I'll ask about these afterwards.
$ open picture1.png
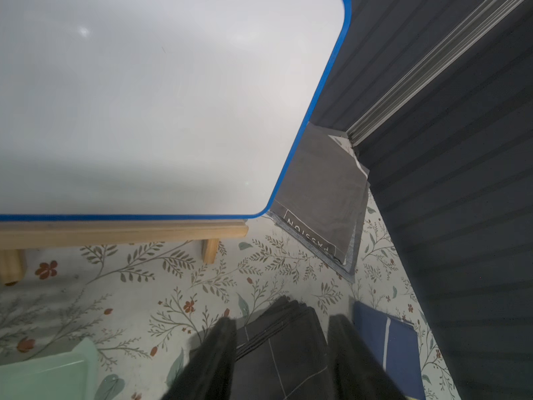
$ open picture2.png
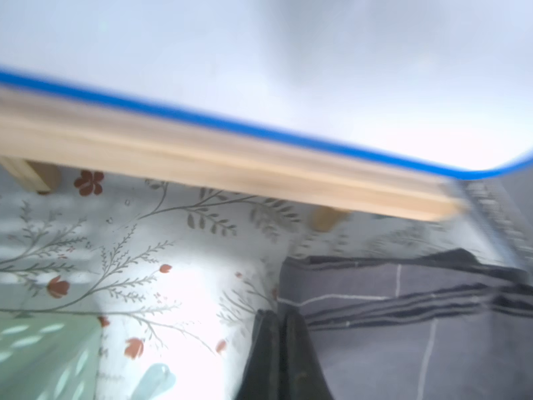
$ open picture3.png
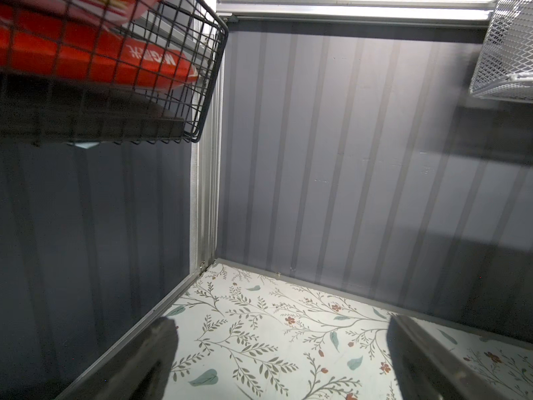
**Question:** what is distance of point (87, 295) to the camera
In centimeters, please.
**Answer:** 28.1

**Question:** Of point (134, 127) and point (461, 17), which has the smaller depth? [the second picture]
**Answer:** point (461, 17)

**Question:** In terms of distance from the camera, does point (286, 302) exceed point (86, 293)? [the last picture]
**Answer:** Yes.

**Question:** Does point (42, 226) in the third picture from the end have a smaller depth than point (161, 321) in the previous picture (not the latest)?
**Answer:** No.

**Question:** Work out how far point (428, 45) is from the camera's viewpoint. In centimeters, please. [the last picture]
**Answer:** 32.6

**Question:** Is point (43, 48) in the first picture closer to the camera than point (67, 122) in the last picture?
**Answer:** No.

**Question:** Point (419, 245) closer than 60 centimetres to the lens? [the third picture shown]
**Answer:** Yes.

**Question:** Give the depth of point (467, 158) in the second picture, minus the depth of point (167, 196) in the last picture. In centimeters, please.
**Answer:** -30.5

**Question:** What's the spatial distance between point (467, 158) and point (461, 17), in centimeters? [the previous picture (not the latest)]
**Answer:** 5.9

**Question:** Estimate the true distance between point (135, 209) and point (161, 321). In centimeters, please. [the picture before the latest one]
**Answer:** 7.0

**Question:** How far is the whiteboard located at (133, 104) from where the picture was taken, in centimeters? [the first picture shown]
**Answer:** 15.5

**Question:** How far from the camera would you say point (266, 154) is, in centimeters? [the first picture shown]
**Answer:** 21.8

